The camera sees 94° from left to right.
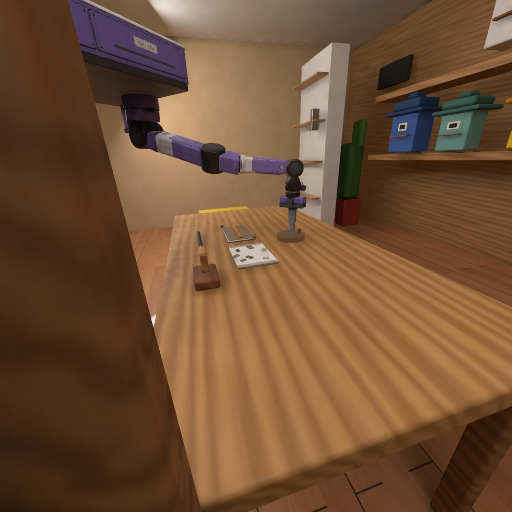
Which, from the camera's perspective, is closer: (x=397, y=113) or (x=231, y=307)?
(x=231, y=307)

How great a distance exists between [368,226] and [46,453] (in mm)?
4397

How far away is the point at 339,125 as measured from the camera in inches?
122.33

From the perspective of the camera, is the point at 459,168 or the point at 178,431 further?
the point at 459,168

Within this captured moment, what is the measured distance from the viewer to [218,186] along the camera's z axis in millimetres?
4421

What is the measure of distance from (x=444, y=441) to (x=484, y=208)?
2.705m

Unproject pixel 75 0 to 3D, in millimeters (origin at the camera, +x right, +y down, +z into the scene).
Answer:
(-471, -667, 615)

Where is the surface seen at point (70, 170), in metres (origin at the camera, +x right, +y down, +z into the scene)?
(-0.050, -0.023, 0.064)

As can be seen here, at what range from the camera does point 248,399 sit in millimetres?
403

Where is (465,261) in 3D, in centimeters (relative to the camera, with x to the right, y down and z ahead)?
(231.7, 6.1, 260.5)

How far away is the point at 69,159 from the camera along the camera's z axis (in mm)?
64

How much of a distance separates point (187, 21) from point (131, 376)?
4.460 meters

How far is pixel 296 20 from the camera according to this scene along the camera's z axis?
3.213m

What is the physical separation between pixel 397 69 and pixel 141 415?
464.1cm

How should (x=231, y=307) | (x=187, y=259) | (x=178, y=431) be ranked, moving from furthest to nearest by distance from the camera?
(x=187, y=259)
(x=231, y=307)
(x=178, y=431)

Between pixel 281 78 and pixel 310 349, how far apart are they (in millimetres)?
4821

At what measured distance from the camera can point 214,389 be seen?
0.423 meters

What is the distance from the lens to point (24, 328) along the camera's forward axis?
0.231 feet

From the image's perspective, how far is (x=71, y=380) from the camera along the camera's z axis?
0.081 m

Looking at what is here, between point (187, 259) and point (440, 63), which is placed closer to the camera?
point (187, 259)

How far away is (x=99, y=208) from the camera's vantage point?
7.6 centimetres

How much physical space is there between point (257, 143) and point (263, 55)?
130.8 cm

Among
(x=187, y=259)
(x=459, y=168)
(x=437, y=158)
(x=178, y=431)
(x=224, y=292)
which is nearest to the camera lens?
(x=178, y=431)
